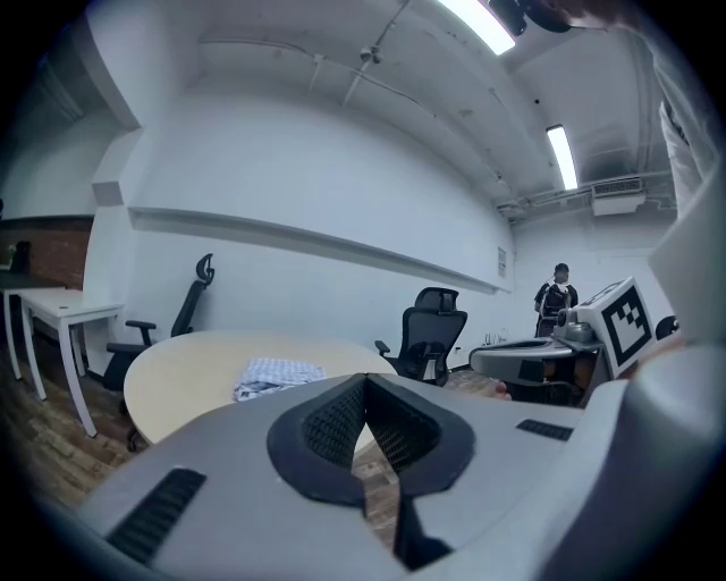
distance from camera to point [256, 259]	1204 mm
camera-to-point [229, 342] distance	639 mm
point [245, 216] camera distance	1041 mm
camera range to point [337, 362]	663 mm
